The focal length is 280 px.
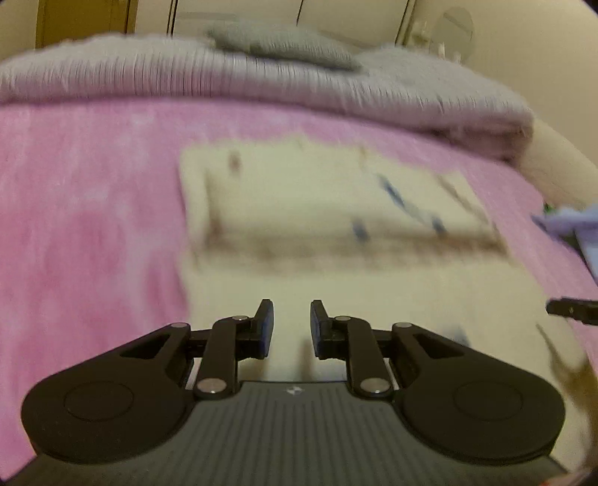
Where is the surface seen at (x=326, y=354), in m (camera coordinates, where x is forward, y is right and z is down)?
(0.100, 0.012, 0.043)

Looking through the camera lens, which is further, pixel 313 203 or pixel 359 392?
pixel 313 203

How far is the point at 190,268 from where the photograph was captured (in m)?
0.198

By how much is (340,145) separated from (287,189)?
0.243 m

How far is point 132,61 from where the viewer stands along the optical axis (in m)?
0.453

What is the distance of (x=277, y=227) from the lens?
259mm

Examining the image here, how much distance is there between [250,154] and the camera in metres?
0.370

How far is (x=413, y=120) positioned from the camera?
0.697 meters

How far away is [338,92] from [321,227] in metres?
0.495

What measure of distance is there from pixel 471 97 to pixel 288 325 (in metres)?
0.906

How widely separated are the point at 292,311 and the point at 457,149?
2.829ft

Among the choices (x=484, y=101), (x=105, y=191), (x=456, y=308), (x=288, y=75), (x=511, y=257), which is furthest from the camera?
(x=484, y=101)

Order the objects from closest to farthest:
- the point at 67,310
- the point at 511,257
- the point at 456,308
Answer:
the point at 67,310
the point at 456,308
the point at 511,257

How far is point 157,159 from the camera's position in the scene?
0.339 metres

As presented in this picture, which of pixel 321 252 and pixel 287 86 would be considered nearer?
pixel 321 252

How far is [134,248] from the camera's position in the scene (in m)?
0.218

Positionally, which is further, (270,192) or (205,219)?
(270,192)

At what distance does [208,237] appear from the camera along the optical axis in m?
0.227

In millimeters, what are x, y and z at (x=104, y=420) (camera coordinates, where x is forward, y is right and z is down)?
(40, -41, 39)

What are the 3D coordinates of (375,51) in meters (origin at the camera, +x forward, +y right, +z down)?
(1.122, 0.403, -0.949)

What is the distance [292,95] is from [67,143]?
0.494m

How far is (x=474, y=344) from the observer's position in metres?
0.198

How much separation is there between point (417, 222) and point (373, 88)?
50.4 centimetres
